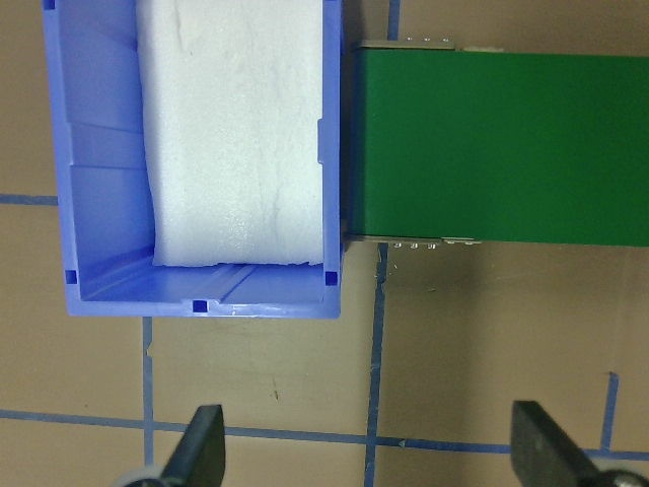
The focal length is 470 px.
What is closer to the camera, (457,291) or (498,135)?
(498,135)

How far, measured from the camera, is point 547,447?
0.393 ft

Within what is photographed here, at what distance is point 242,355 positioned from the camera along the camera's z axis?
49.1 cm

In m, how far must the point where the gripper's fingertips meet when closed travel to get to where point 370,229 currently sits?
0.24

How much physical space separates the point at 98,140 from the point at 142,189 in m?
0.08

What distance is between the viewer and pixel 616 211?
14.86 inches

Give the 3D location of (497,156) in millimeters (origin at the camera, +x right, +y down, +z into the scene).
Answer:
(137, -71, 379)

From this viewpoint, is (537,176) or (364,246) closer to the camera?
(537,176)

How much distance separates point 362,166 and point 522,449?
280mm

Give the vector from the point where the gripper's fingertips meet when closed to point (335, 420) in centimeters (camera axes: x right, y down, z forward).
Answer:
(-0.4, 12.7, 33.5)

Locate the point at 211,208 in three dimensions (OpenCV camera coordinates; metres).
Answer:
(-0.108, -0.034, 0.438)

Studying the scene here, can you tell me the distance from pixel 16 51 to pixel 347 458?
0.53 meters

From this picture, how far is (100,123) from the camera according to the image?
0.37 meters

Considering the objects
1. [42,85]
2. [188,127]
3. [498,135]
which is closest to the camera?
[498,135]

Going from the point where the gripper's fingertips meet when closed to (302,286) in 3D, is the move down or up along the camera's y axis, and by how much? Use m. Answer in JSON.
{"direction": "up", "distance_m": 0.024}

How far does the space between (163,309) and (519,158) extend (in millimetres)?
300

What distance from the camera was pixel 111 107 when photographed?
38.5cm

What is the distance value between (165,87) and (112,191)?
0.360ft

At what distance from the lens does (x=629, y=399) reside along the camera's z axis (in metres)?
0.47

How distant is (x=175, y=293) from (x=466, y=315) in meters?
0.28

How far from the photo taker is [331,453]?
0.50 meters

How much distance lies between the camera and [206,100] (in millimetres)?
424

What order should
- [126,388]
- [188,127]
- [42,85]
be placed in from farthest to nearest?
[126,388], [42,85], [188,127]

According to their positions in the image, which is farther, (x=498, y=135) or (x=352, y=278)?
(x=352, y=278)

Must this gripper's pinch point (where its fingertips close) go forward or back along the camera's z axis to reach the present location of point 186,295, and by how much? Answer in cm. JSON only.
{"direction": "forward", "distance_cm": 19.2}

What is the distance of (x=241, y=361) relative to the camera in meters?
0.49

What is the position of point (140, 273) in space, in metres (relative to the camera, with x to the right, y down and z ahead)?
(-0.169, 0.025, 0.425)
